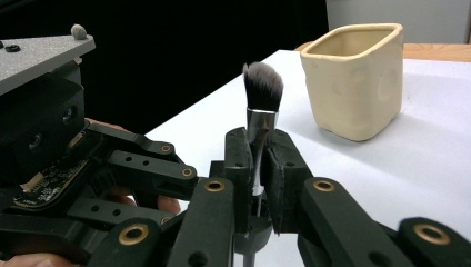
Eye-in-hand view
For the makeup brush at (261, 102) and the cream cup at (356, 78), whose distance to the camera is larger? The cream cup.
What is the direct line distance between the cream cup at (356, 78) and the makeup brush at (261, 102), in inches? Roughly 7.1 in.
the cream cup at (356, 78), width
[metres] Roughly 0.099 m.
